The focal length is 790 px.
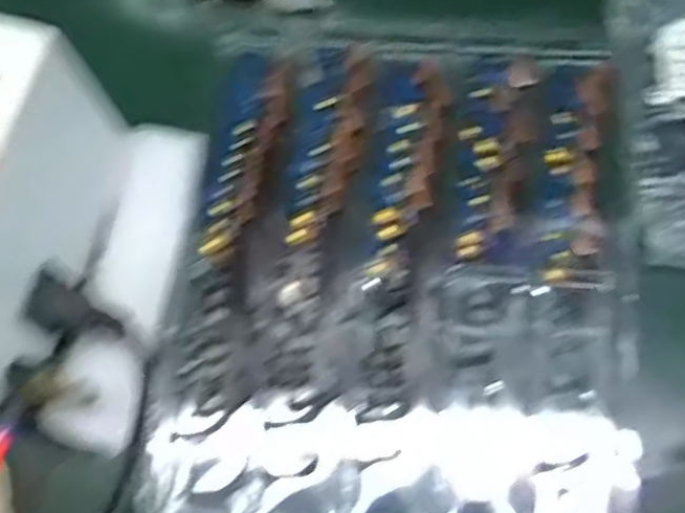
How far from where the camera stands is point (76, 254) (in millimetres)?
391

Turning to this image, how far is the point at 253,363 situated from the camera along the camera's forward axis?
373 mm

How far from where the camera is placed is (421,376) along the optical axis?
0.371m

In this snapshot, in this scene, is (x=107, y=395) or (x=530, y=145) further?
(x=530, y=145)

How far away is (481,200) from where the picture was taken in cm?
39.6

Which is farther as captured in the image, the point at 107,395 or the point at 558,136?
the point at 558,136

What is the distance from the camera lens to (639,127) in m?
0.394

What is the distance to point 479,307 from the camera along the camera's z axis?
38.0cm

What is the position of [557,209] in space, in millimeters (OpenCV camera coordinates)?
(108, -23, 393)

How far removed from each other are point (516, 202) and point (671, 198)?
7.5cm

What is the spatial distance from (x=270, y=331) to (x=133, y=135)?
125mm

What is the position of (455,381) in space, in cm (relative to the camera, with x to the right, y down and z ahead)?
(5.4, 6.0, 37.4)

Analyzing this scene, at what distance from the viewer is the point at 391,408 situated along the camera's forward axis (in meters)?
0.370

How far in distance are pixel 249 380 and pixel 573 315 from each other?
15.9 cm

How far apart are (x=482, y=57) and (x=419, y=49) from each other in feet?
0.109

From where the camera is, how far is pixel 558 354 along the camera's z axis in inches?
14.89

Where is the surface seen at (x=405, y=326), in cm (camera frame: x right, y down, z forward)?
(3.0, 3.4, 37.6)

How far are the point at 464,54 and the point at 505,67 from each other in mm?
22

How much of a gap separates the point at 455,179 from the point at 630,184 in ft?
0.282

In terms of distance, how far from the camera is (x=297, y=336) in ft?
1.229
